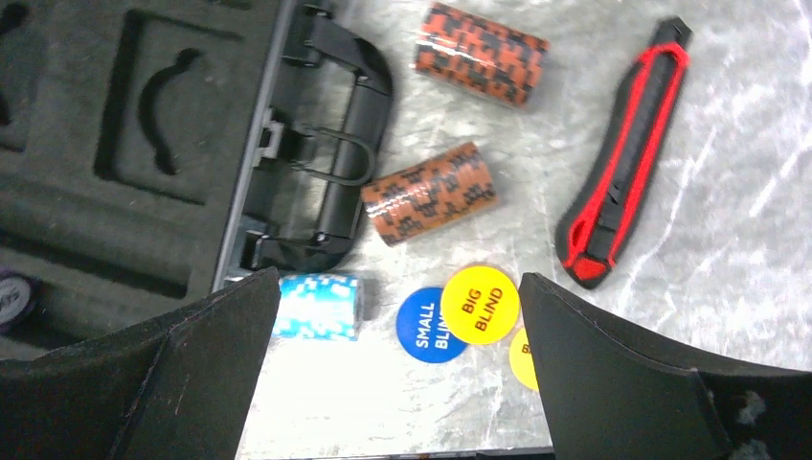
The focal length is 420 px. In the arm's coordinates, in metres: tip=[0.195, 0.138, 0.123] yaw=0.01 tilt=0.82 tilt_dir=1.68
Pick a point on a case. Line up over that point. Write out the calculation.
Case: at (115, 192)
Spot straight below the gripper: (425, 248)
Offset right in the image: about -0.162 m
Offset up in the image: about 0.035 m
Image right, in the arm's axes = (cos(yaw), sin(yaw)) = (cos(0.01), sin(0.01)) = (1.000, 0.010)
Image up, in the arm's axes = (-sin(yaw), cos(yaw)) = (-0.010, 1.000)
Move = offset right * image right + offset up * image up = -0.162 * (1.000, 0.010) + 0.035 * (-0.010, 1.000) = (-0.162, 0.033) m
New position = tip + move = (0.195, 0.138) + (-0.162, 0.033) = (0.033, 0.171) m
Distance to move = sqrt((-0.162)^2 + 0.033^2) = 0.165 m
Lined up before moving (within 0.02 m)? 0.165 >= 0.02, so no
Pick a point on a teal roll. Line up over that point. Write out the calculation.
Teal roll: at (320, 305)
Spot straight below the gripper: (425, 248)
Offset right in the image: about -0.056 m
Offset up in the image: about -0.028 m
Image right, in the arm's axes = (cos(yaw), sin(yaw)) = (cos(0.01), sin(0.01)) = (1.000, 0.010)
Image up, in the arm's axes = (-sin(yaw), cos(yaw)) = (-0.010, 1.000)
Move = offset right * image right + offset up * image up = -0.056 * (1.000, 0.010) + (-0.028) * (-0.010, 1.000) = (-0.056, -0.029) m
New position = tip + move = (0.195, 0.138) + (-0.056, -0.029) = (0.139, 0.109) m
Distance to move = sqrt((-0.056)^2 + (-0.029)^2) = 0.063 m
Lined up before moving (within 0.02 m)? 0.063 >= 0.02, so no
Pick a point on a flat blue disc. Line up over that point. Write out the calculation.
Flat blue disc: at (431, 325)
Spot straight below the gripper: (425, 248)
Offset right in the image: about 0.004 m
Offset up in the image: about -0.049 m
Image right, in the arm's axes = (cos(yaw), sin(yaw)) = (cos(0.01), sin(0.01)) = (1.000, 0.010)
Image up, in the arm's axes = (-sin(yaw), cos(yaw)) = (-0.010, 1.000)
Move = offset right * image right + offset up * image up = 0.004 * (1.000, 0.010) + (-0.049) * (-0.010, 1.000) = (0.004, -0.049) m
New position = tip + move = (0.195, 0.138) + (0.004, -0.049) = (0.199, 0.089) m
Distance to move = sqrt(0.004^2 + (-0.049)^2) = 0.049 m
Lined up before moving (within 0.02 m)? 0.049 >= 0.02, so no
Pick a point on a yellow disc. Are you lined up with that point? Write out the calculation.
Yellow disc: at (482, 303)
Spot straight below the gripper: (425, 248)
Offset right in the image: about 0.036 m
Offset up in the image: about -0.033 m
Image right, in the arm's axes = (cos(yaw), sin(yaw)) = (cos(0.01), sin(0.01)) = (1.000, 0.010)
Image up, in the arm's axes = (-sin(yaw), cos(yaw)) = (-0.010, 1.000)
Move = offset right * image right + offset up * image up = 0.036 * (1.000, 0.010) + (-0.033) * (-0.010, 1.000) = (0.036, -0.033) m
New position = tip + move = (0.195, 0.138) + (0.036, -0.033) = (0.231, 0.105) m
Distance to move = sqrt(0.036^2 + (-0.033)^2) = 0.049 m
Lined up (within 0.02 m)? 0.049 >= 0.02, so no
